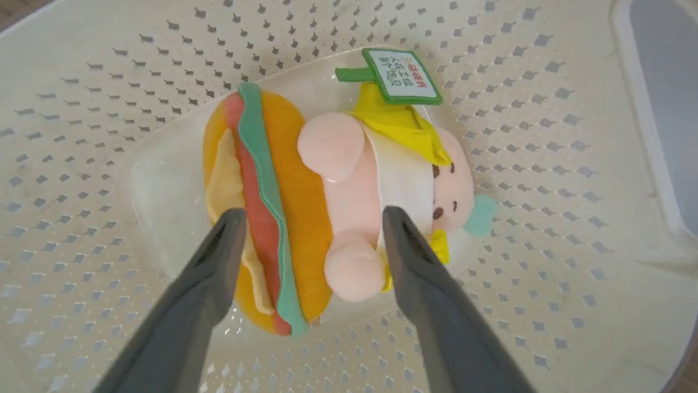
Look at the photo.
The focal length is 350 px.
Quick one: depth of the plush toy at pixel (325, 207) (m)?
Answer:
0.181 m.
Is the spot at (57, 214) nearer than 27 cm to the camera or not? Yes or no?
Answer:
Yes.
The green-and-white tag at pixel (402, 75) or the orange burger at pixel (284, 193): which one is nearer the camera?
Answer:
The orange burger.
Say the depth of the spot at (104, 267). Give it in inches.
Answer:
8.3 in.
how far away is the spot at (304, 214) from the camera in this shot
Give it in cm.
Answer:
17.6 cm.
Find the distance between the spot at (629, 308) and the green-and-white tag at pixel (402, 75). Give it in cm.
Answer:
16.0 cm.
